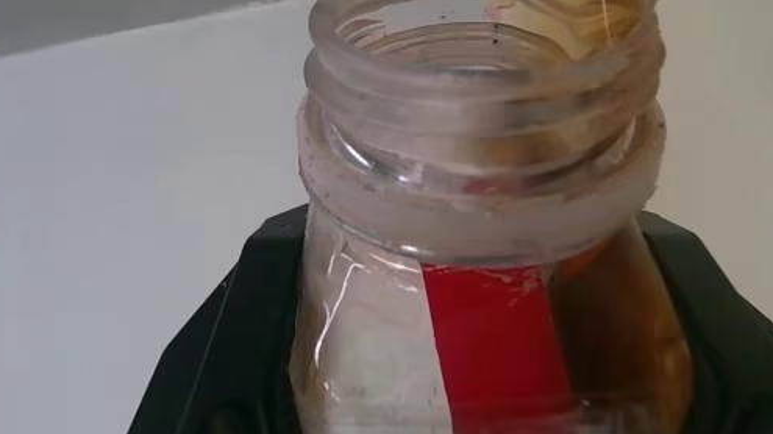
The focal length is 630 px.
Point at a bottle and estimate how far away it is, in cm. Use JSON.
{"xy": [464, 264], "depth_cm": 6.4}
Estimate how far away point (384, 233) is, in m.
0.07
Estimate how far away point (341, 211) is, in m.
0.07
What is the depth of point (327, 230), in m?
0.07
